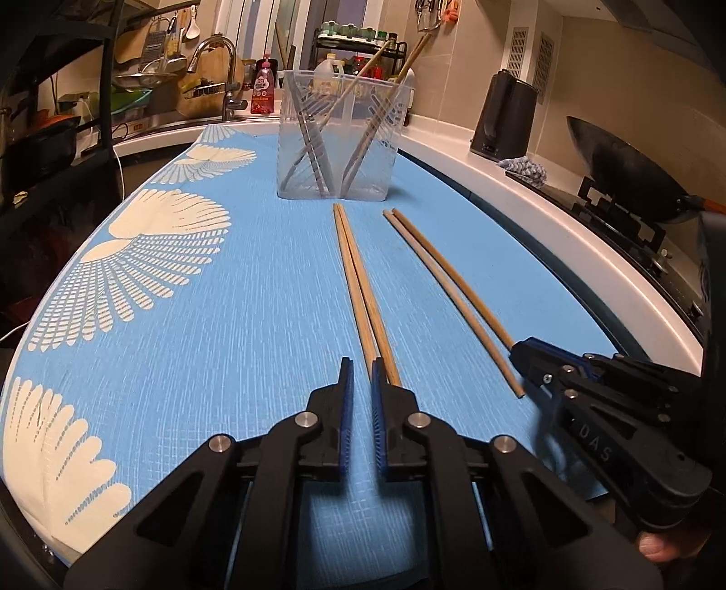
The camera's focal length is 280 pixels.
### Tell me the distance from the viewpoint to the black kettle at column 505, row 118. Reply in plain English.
In this image, the depth of the black kettle at column 505, row 118 is roughly 502 millimeters.

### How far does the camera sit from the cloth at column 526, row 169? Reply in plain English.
The estimated depth of the cloth at column 526, row 169 from the camera is 521 millimeters.

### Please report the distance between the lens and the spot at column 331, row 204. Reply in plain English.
Seen from the camera, the spot at column 331, row 204 lies at a depth of 305 millimeters.

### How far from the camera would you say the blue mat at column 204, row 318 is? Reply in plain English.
In camera coordinates, the blue mat at column 204, row 318 has a depth of 149 millimeters.

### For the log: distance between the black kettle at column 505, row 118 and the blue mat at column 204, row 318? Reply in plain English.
The estimated distance from the blue mat at column 204, row 318 to the black kettle at column 505, row 118 is 711 millimeters.

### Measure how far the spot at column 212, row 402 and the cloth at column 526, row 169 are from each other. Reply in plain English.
Taking depth into account, the spot at column 212, row 402 and the cloth at column 526, row 169 are 700 millimeters apart.

